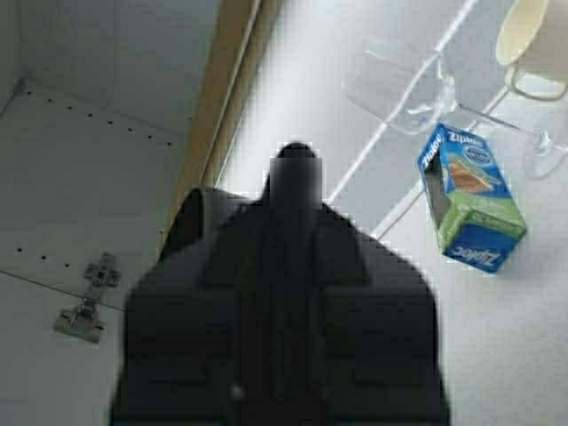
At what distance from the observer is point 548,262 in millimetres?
460

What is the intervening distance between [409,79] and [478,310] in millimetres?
224

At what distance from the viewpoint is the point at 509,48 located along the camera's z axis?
0.49m

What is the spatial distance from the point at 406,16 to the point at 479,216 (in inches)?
10.22

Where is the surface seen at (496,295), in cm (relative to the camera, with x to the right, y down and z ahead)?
(17.5, 8.7, 51.3)

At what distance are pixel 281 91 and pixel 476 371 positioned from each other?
0.44 meters

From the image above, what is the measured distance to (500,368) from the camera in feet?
1.54

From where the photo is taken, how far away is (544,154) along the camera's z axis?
51.7 centimetres

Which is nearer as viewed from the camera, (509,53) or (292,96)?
(509,53)

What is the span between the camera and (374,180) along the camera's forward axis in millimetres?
845

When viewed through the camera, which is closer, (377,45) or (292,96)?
(377,45)

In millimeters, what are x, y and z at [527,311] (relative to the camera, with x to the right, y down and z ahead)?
(183, 91, 462)

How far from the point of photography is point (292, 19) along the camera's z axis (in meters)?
0.67

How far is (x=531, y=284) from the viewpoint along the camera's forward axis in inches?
18.50

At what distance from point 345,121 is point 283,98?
0.296ft

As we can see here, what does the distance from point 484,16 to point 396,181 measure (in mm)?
295

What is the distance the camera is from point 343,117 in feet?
2.56

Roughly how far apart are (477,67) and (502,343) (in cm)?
32.4

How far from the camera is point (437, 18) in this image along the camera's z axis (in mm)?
623

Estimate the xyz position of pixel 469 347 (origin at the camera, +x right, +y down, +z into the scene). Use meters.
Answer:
(0.153, 0.137, 0.525)

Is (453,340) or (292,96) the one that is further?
(292,96)
